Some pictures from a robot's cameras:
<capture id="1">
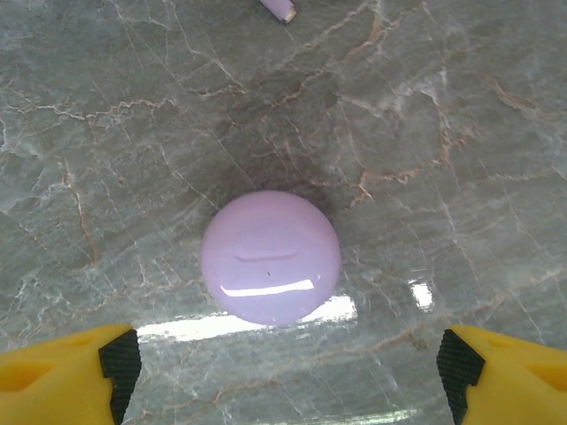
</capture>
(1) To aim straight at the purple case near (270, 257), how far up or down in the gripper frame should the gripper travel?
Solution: up 0.009 meters
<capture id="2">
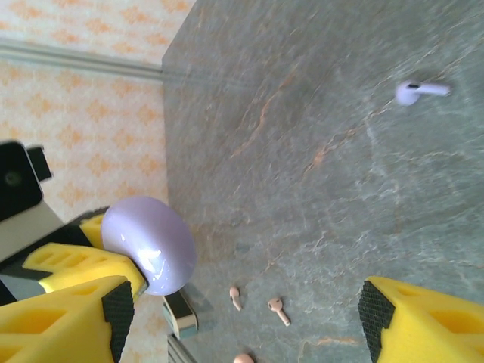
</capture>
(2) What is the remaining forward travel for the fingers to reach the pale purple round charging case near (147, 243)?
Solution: approx. 0.027 meters
